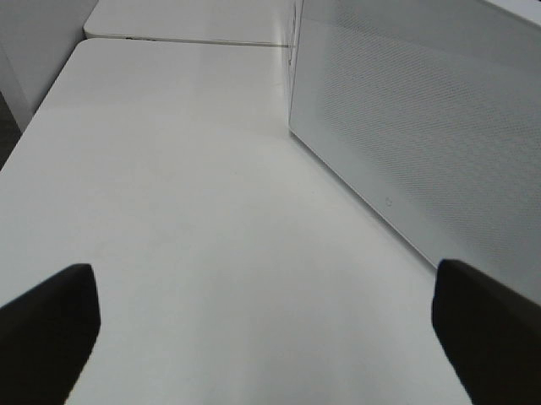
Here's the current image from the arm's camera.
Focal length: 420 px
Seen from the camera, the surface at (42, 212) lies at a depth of 42.2 centimetres.
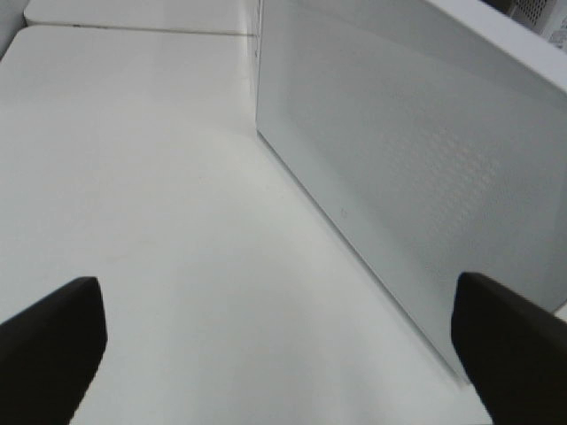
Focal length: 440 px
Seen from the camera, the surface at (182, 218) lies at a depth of 45.0 centimetres.
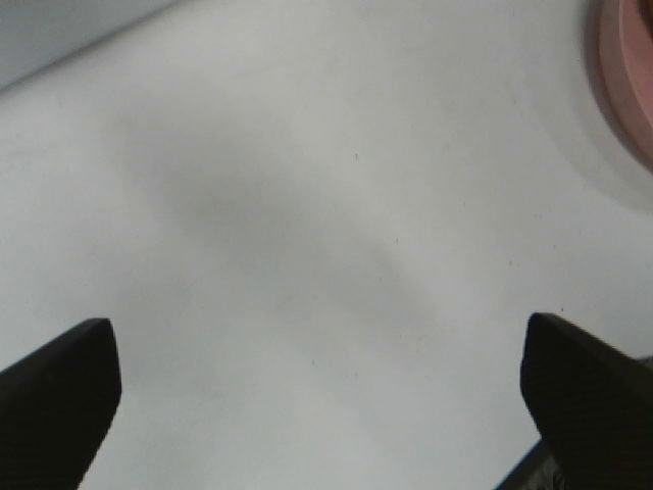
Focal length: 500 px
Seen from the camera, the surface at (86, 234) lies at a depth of 23.6 centimetres.
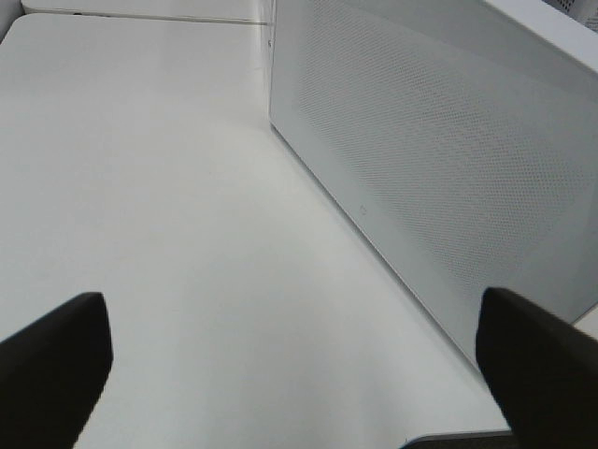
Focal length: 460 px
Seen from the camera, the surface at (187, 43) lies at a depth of 63.1 centimetres.
